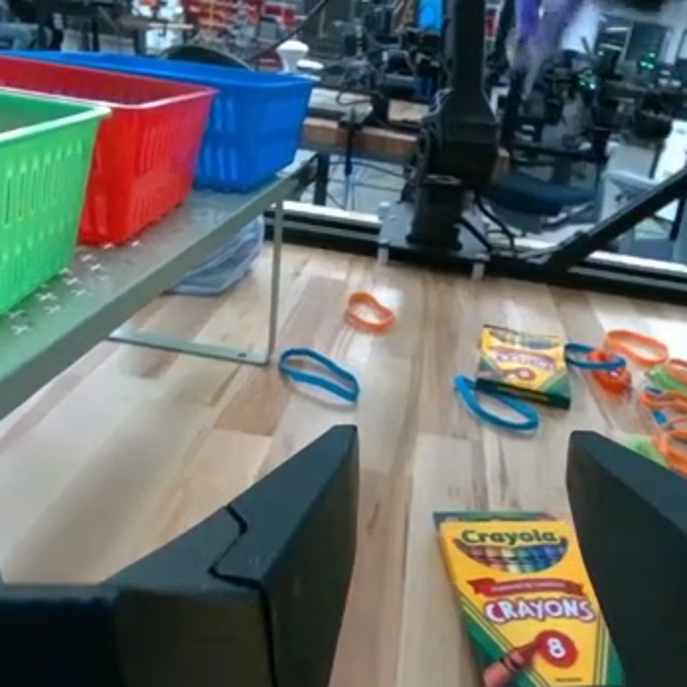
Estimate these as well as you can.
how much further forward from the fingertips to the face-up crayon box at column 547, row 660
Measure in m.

0.120 m.

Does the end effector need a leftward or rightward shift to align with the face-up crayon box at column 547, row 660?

Right.

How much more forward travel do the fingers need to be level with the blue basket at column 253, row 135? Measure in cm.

28.8 cm.

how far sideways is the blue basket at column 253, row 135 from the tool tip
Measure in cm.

Left: 10.0 cm.

